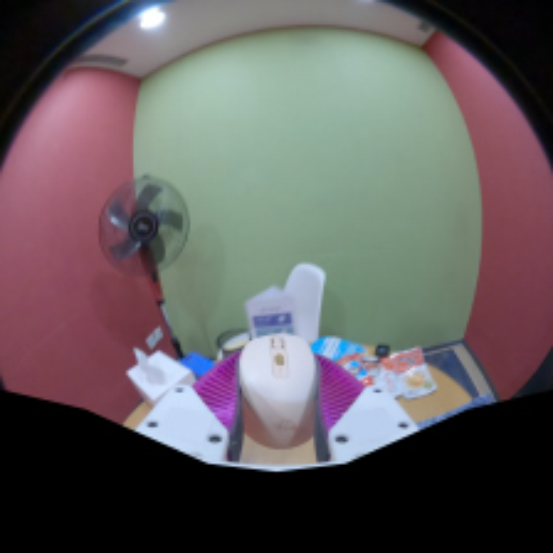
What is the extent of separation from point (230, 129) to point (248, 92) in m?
0.28

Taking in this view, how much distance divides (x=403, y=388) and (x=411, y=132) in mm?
1289

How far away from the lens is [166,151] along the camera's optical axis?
1.10 m

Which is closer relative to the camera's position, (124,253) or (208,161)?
(124,253)

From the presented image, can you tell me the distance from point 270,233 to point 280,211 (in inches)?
5.41

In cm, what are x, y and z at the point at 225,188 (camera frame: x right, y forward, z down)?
(-29.1, 114.3, -49.7)

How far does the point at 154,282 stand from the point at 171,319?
0.69m

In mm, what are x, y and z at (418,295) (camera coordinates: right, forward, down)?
(911, 1171, 124)

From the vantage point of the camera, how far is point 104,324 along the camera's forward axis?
3.284 ft

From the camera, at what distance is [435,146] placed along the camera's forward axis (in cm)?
83.6

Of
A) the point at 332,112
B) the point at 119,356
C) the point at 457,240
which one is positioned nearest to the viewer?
the point at 332,112

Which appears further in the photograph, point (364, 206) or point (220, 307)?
point (220, 307)

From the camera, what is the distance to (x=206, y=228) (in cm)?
124.2

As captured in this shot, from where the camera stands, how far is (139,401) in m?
1.15

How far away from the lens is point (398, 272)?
115.1cm

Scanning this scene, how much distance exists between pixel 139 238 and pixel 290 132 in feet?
3.03

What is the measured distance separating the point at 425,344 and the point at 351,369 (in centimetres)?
132.0

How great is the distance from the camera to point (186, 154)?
1095 millimetres

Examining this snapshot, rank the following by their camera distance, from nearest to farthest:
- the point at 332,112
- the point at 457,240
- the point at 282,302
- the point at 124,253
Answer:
the point at 282,302 → the point at 124,253 → the point at 332,112 → the point at 457,240

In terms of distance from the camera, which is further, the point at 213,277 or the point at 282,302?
the point at 213,277

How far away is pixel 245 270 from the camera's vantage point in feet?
4.25

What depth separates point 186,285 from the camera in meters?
1.40

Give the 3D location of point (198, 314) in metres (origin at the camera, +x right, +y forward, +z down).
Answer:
(-0.561, 1.468, 0.280)
